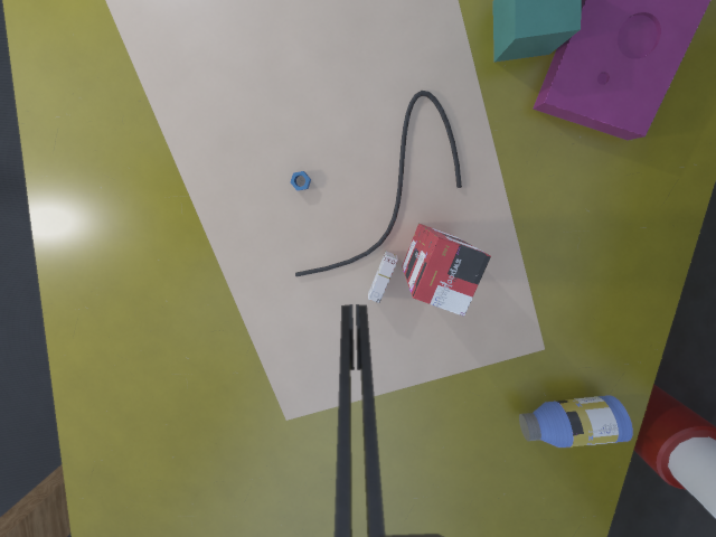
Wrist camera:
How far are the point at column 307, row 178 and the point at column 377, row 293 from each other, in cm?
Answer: 14.9
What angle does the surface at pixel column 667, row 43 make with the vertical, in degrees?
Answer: 90
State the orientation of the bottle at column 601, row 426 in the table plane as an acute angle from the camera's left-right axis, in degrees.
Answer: 9
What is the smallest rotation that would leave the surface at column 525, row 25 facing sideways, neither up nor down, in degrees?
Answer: 90
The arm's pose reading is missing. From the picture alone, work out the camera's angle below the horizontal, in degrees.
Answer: 77
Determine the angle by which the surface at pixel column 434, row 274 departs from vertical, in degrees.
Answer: 90
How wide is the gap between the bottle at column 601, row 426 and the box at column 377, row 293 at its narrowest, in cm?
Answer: 22.1
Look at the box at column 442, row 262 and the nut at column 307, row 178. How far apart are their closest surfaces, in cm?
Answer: 13.0
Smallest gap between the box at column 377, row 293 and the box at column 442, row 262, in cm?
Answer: 1.0
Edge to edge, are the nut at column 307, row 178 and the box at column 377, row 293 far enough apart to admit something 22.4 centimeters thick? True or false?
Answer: False
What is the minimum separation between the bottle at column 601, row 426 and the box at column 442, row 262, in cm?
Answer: 19.2
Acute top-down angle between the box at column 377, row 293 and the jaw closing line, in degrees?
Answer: 68
